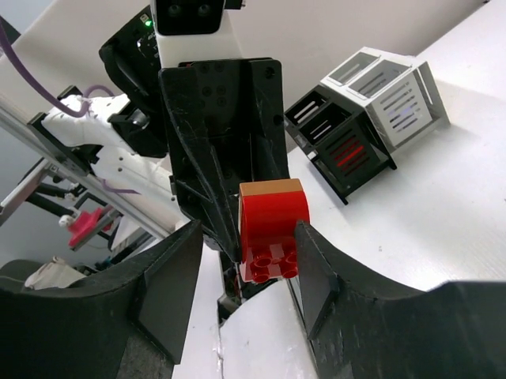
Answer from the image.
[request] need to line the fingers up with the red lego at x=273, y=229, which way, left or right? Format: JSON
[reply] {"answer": "right"}
